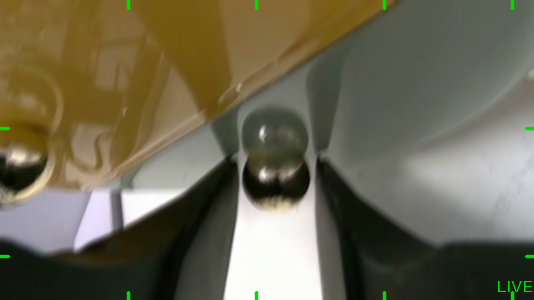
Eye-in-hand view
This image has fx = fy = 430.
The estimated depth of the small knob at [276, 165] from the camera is thirteen centimetres.
